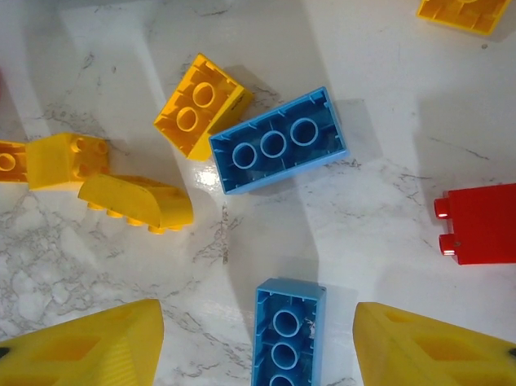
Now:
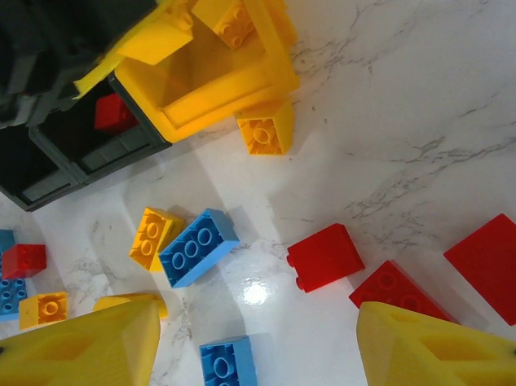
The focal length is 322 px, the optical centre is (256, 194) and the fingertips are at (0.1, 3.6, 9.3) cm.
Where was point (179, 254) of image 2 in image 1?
[248, 146]
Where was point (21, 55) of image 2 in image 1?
out of view
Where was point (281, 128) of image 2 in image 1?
out of view
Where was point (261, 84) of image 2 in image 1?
out of view
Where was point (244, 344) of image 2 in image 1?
[323, 299]
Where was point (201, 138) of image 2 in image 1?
out of view
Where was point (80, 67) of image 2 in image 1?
out of view
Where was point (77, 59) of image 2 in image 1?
out of view
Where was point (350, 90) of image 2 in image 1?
out of view
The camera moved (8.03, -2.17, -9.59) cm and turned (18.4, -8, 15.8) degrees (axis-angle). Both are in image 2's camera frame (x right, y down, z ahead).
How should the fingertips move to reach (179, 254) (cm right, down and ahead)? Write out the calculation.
In image 1: (248, 146)
Lens distortion: small
Corrected for the turn = (248, 146) rotated by (-18.4, 8, -15.8) degrees = (294, 247)
Disparity in x = 294 − 179 = 115 px
Pixels from centre = 294 − 256 = 38 px
Depth = (focal length × move right − pixels from centre × move ahead) / disparity = (322 × 8.03 − 38 × (-9.59)) / 115 = (2585.66 − (-364.42)) / 115 = 2950.08 / 115 = 25.7 cm
Right of the camera = (x − centre x) × depth / focal length = (179 − 256) × 25.7 / 322 = -6.1 cm
Down from the camera = (y − centre y) × depth / focal length = (254 − 194) × 25.7 / 322 = 4.8 cm
From the fingertips = (right, down, depth) − fingertips = (-6.1, 4.8, 25.7) − (0.1, 3.6, 9.3) = (-6.2, 1.2, 16.4) cm
Is that point where the fingertips would close? no
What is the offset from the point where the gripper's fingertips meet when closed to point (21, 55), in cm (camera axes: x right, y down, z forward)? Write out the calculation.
In image 1: out of view, so can't triangulate
Depth ≈ 11.1 cm
Right of the camera = (x − centre x) × depth / focal length = (21 − 256) × 11.1 / 322 = -8.1 cm
Down from the camera = (y − centre y) × depth / focal length = (55 − 194) × 11.1 / 322 = -4.8 cm
From the fingertips = (right, down, depth) − fingertips = (-8.1, -4.8, 11.1) − (0.1, 3.6, 9.3) = (-8.2, -8.4, 1.8) cm
Is that point where the fingertips would close? no
